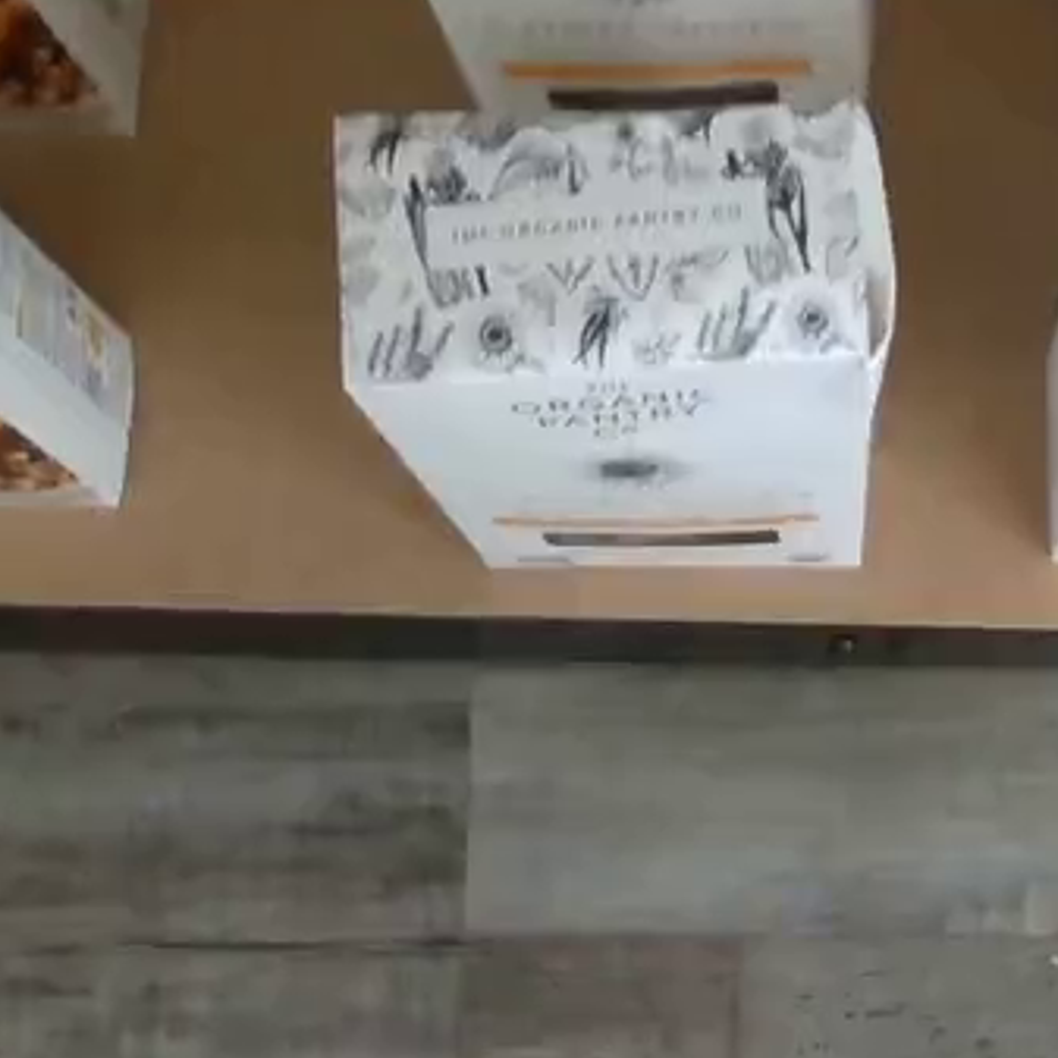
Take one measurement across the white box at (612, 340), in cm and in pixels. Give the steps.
Actual size: about 12.2 cm
Opposite edges: (348, 347), (891, 333)
Size in pixels = sqrt((891 - 348)^2 + (347 - 333)^2) = 543 px
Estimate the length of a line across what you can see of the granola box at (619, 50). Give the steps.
Actual size: about 11.9 cm
Opposite edges: (453, 50), (868, 50)
Size in pixels = 868 - 453 = 415 px
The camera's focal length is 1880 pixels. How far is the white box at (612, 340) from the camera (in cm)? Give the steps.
Distance = focal length * actual size / size in pixels = 1880 * 12.2 / 543 = 42.2 cm
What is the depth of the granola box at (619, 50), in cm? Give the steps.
Distance = focal length * actual size / size in pixels = 1880 * 11.9 / 415 = 53.9 cm
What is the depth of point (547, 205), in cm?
42.1
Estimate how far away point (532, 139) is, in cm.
42.3
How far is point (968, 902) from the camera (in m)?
0.650
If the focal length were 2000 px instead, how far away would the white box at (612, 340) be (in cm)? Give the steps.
Distance = focal length * actual size / size in pixels = 2000 * 12.2 / 543 = 44.9 cm
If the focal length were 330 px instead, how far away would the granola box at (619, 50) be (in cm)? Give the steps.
Distance = focal length * actual size / size in pixels = 330 * 11.9 / 415 = 9.5 cm
